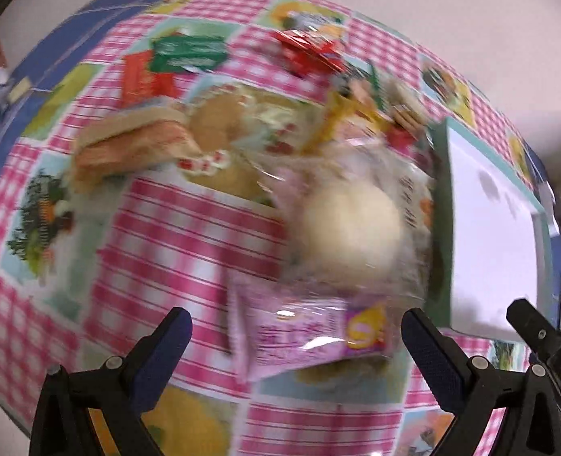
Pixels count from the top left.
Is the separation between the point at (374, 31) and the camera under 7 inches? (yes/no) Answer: No.
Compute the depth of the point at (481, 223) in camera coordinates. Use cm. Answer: About 21.2 centimetres.
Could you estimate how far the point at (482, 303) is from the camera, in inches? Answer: About 7.2 inches.
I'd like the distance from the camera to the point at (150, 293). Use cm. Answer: About 13.6 centimetres.
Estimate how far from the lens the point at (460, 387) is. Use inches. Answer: About 1.9 inches.
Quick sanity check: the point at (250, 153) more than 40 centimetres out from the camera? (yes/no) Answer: No.
